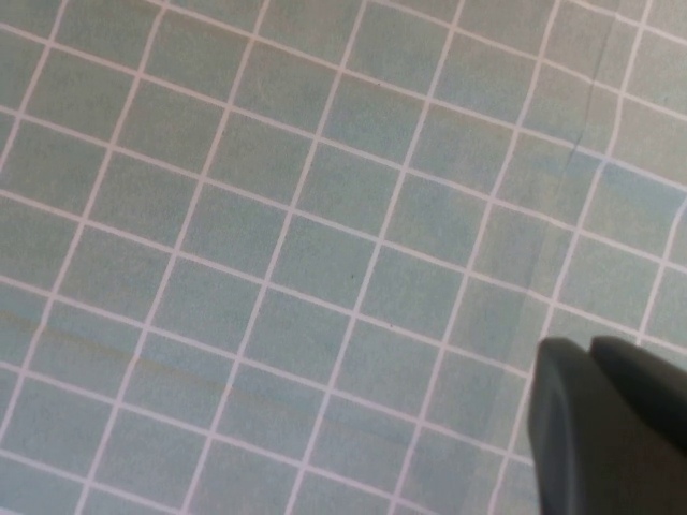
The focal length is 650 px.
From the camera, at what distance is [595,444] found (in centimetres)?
8.2

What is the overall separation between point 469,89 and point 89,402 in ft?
0.86

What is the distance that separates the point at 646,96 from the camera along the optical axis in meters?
0.37

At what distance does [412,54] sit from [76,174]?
194mm

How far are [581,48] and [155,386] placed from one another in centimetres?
29.7

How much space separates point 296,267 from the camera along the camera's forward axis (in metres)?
0.35

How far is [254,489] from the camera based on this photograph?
0.33 metres

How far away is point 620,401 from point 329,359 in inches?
10.08

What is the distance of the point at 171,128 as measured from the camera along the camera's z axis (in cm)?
35.5

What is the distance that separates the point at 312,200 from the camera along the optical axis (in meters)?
0.35

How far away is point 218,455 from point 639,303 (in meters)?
0.24

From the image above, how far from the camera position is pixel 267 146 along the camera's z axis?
35.6cm

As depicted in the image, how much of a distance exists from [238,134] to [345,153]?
0.193ft

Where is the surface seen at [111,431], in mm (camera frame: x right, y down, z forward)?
(-117, 81, 332)

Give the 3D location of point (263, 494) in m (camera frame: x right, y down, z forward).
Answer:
(-0.040, 0.113, 0.332)

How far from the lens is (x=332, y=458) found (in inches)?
13.25

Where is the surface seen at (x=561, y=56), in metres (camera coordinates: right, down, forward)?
(0.124, -0.121, 0.369)

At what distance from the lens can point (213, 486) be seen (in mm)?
331
